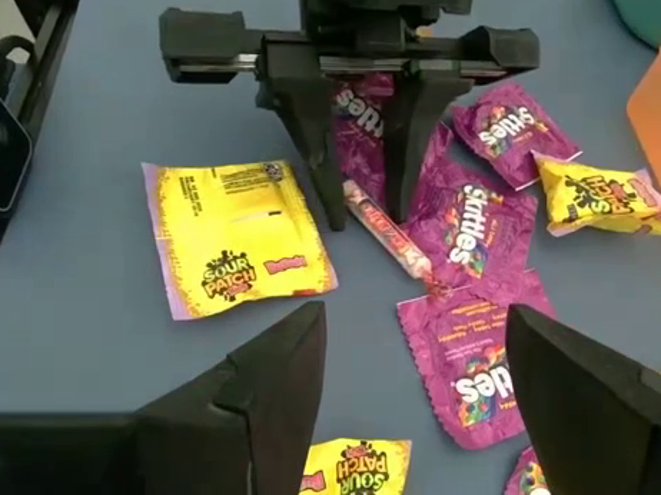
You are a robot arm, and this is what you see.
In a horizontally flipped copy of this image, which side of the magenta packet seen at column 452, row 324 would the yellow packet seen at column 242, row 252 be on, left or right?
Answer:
right
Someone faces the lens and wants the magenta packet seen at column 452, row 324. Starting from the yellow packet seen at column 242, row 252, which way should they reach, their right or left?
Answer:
left
